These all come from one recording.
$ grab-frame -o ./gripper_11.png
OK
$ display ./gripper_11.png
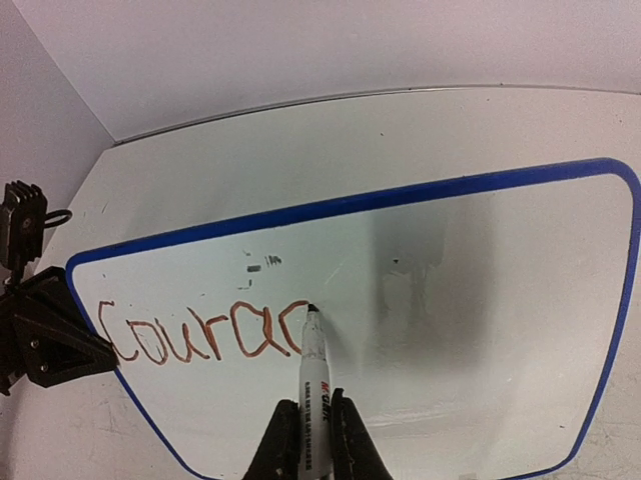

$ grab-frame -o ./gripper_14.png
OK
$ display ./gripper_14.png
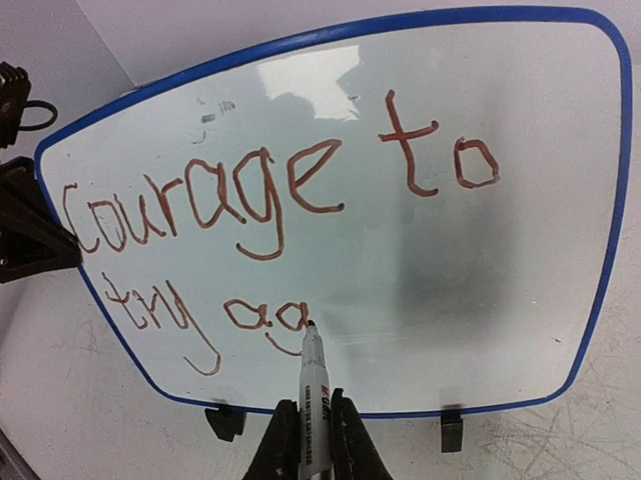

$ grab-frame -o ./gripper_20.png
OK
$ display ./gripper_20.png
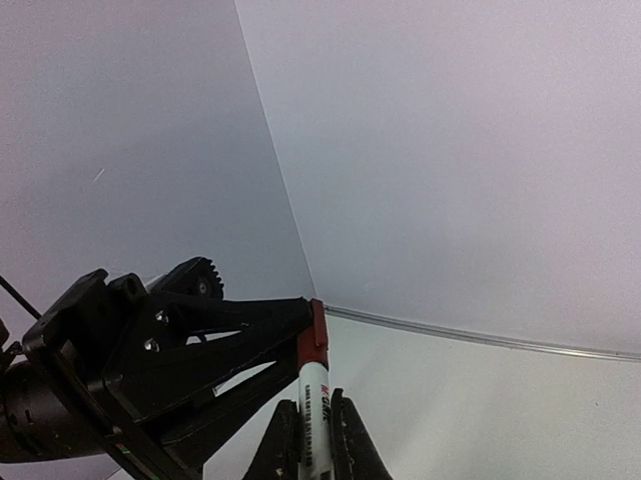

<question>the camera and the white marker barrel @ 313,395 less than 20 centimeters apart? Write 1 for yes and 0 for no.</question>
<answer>1</answer>
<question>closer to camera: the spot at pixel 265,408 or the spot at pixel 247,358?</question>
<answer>The spot at pixel 247,358 is in front.</answer>
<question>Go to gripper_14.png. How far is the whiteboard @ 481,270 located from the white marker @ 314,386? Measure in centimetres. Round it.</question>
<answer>Around 8 centimeters, point to point.</answer>
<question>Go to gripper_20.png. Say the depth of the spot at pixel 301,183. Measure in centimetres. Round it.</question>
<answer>Depth: 74 centimeters.</answer>
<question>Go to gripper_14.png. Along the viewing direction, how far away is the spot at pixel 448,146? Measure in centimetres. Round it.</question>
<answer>Approximately 11 centimeters.</answer>
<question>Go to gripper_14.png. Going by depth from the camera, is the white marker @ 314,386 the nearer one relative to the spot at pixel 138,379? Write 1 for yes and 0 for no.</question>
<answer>1</answer>
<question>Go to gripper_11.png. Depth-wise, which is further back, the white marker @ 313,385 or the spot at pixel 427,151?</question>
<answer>The spot at pixel 427,151 is farther.</answer>
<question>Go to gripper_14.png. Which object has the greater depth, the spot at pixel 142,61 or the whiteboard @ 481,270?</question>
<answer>the spot at pixel 142,61</answer>
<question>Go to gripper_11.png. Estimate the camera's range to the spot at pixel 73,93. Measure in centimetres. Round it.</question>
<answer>Maybe 63 centimeters.</answer>
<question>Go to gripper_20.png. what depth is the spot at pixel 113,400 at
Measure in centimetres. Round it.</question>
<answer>About 9 centimeters.</answer>
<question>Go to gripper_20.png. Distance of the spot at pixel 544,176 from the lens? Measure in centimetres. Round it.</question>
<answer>About 42 centimeters.</answer>
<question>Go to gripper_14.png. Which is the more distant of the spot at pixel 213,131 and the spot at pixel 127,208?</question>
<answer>I'd go with the spot at pixel 127,208.</answer>
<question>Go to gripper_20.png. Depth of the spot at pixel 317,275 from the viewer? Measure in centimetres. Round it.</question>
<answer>I'd say 83 centimeters.</answer>
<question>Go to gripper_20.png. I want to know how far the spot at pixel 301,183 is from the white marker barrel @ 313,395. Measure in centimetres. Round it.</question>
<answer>Somewhere around 67 centimeters.</answer>
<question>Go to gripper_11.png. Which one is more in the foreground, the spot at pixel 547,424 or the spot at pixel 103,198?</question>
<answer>Should be the spot at pixel 547,424.</answer>
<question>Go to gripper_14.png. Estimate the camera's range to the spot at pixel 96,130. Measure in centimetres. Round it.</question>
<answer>It's 14 centimeters away.</answer>
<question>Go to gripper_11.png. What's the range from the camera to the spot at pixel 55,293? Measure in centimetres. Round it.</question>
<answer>About 20 centimeters from the camera.</answer>
